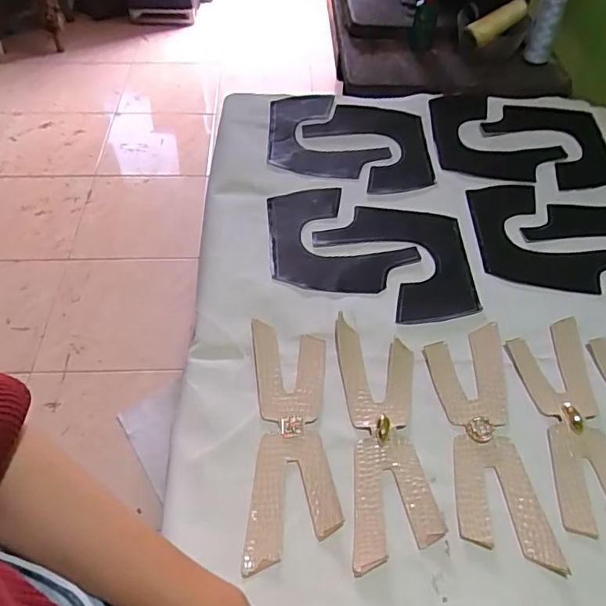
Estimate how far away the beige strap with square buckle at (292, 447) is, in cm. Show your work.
Endpoints: (258, 319), (247, 577)
Actual size: about 24.0 cm
Size in the image = sqrt((258 - 247)^2 + (577 - 319)^2) = 258 px
Focal length: about 520 px
Depth = focal length * actual size / size in the image = 520 * 24.0 / 258 = 48.4 cm
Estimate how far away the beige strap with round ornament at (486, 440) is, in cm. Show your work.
Endpoints: (489, 322), (564, 577)
Actual size: about 24.7 cm
Size in the image = sqrt((564 - 489)^2 + (577 - 322)^2) = 266 px
Depth = focal length * actual size / size in the image = 520 * 24.7 / 266 = 48.3 cm
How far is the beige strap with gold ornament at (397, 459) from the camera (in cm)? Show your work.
Endpoints: (341, 312), (361, 576)
Actual size: about 24.7 cm
Size in the image = sqrt((361 - 341)^2 + (576 - 312)^2) = 265 px
Depth = focal length * actual size / size in the image = 520 * 24.7 / 265 = 48.5 cm
